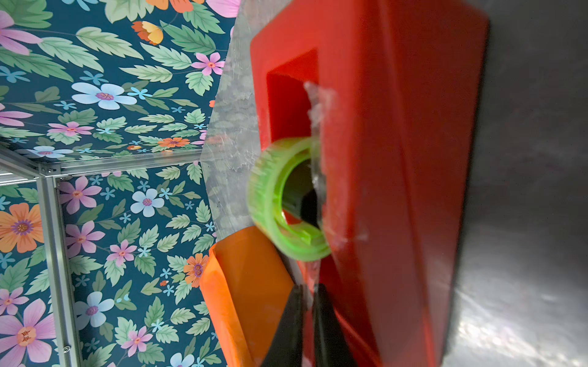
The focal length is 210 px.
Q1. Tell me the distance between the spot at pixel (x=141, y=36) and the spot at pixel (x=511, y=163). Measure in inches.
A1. about 16.8 in

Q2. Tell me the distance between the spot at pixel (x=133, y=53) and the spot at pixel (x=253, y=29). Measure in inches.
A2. about 9.2 in

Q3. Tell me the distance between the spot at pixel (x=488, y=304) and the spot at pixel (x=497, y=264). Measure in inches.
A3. about 0.7 in

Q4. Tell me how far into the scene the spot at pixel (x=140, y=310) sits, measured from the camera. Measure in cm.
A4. about 63.4 cm

